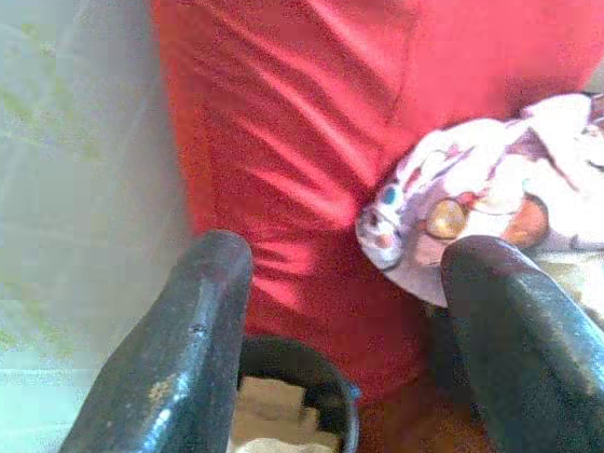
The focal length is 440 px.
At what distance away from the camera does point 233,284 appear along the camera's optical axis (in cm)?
8.0

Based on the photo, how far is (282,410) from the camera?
71.2 cm

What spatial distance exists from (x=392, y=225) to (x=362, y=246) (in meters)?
0.05

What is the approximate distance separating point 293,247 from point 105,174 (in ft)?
0.90

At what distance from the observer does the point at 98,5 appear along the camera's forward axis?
19.60 inches

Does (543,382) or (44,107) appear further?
(44,107)

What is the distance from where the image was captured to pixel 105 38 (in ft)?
1.69

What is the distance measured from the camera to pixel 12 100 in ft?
1.61

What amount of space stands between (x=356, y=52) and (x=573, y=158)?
40.1 centimetres

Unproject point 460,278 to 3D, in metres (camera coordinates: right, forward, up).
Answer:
(0.035, 0.095, -0.012)

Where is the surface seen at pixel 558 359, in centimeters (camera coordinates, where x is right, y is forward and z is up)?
(3.5, 5.8, -1.8)

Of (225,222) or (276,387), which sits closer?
(225,222)

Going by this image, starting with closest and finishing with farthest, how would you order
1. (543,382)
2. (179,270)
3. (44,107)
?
(543,382)
(179,270)
(44,107)

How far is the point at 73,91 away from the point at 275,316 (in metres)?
0.42

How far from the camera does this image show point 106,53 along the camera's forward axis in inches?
20.53

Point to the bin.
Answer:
(298, 366)

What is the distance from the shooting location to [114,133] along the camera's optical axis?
0.56m

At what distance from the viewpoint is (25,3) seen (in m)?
0.46
